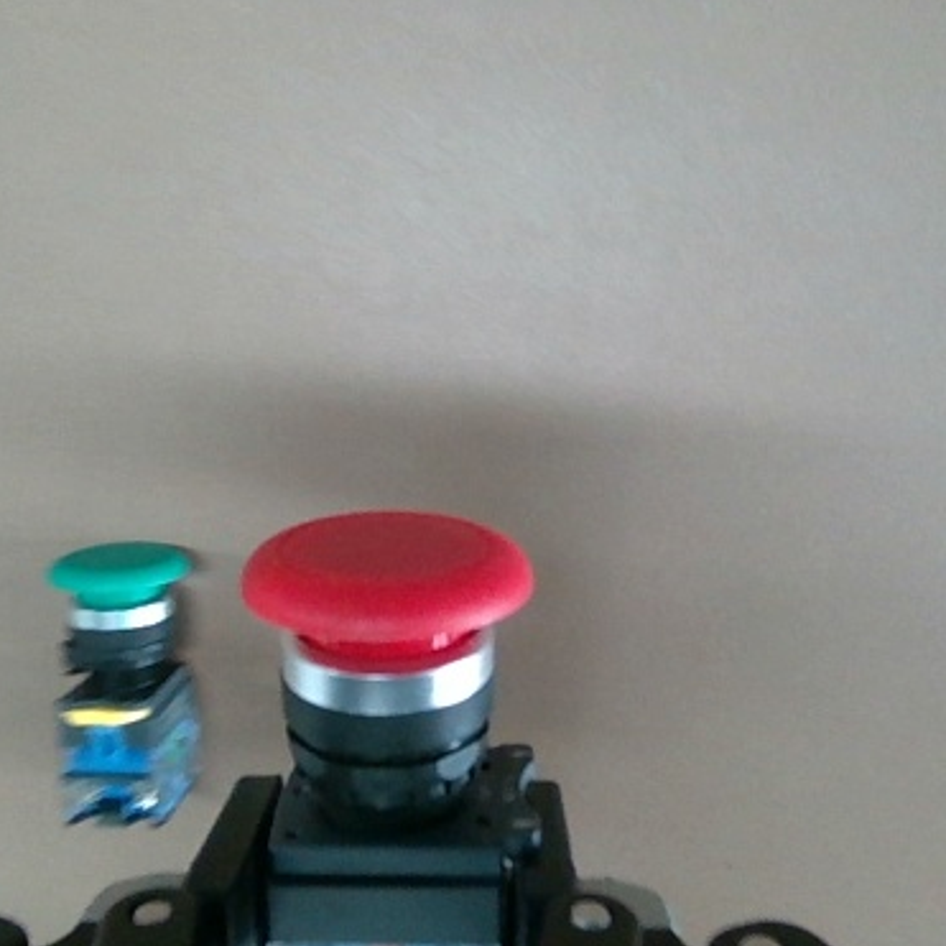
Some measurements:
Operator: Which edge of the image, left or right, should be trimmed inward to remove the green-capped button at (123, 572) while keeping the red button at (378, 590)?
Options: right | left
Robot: left
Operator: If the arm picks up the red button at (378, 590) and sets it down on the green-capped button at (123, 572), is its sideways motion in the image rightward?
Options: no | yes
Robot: no
